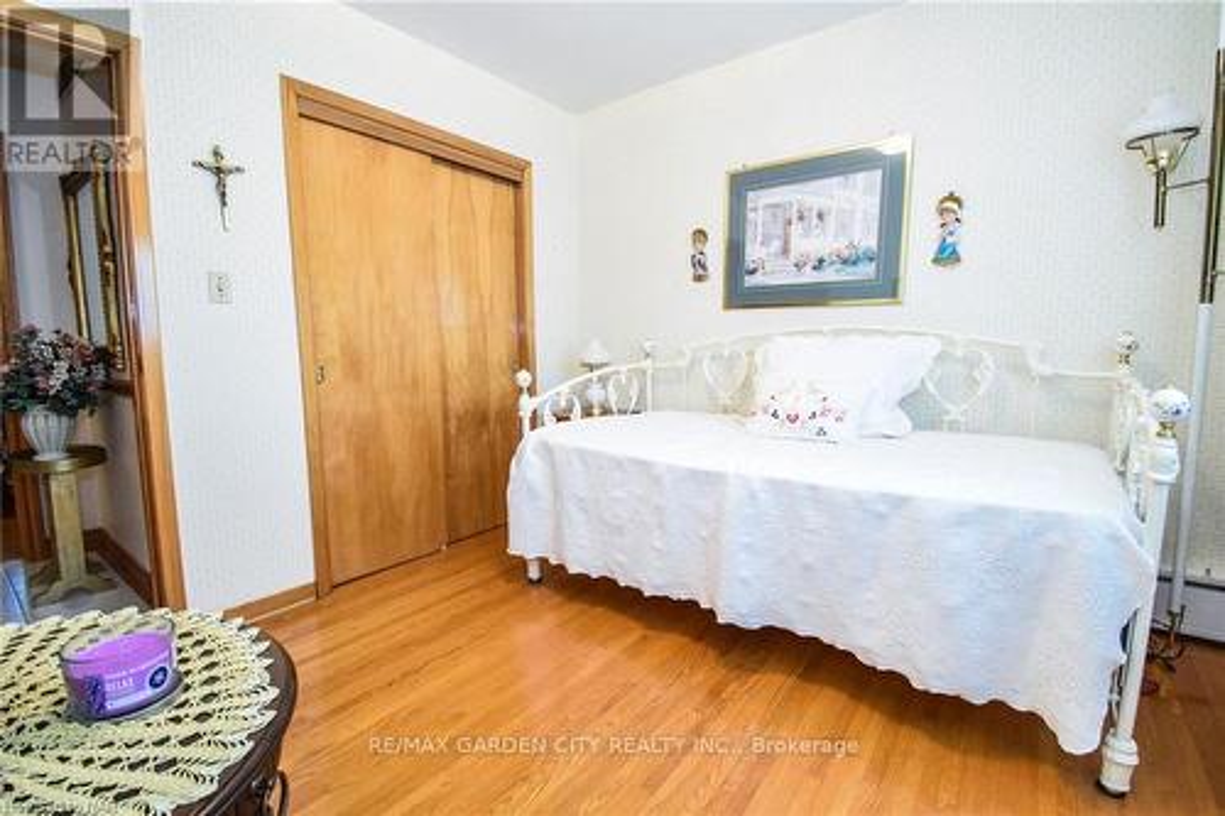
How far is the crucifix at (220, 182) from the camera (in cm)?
179.6
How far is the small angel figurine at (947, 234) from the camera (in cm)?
204.7
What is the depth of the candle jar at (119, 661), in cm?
56.1
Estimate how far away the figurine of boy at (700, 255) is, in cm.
269.0
